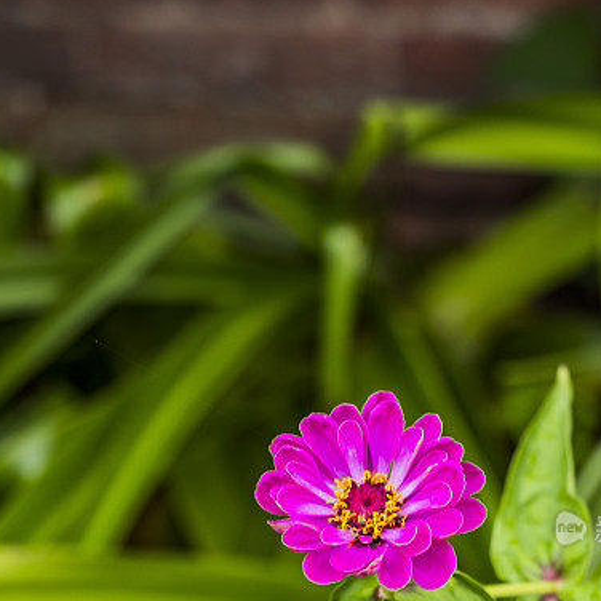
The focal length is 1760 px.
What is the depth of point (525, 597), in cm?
48.9
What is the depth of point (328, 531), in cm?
44.1
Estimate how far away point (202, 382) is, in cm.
79.0
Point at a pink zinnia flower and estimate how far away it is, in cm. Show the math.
Location: (373, 494)
Edges: (267, 472), (483, 520)
Apparent size = √((483 - 267)² + (520 - 472)²) = 221 px
Physical size ≈ 5.6 cm
Distance = focal length · physical size / apparent size = 1760 · 5.6 / 221 = 44.6 cm
